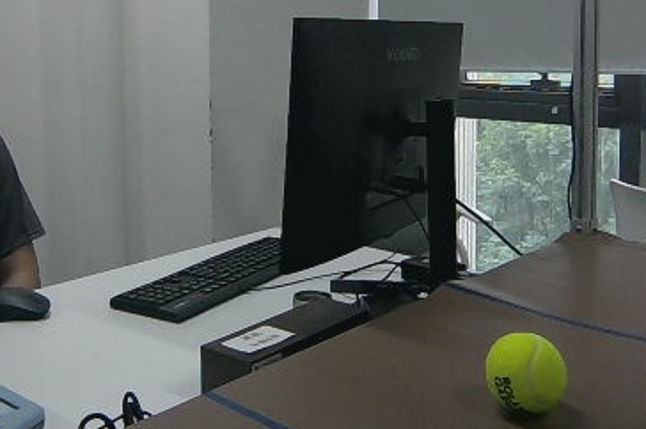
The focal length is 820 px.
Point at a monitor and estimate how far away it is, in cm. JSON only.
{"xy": [366, 77], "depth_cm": 111.2}
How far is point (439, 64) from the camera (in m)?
1.30
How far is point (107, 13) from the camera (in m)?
2.52
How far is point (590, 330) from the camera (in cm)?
90.3
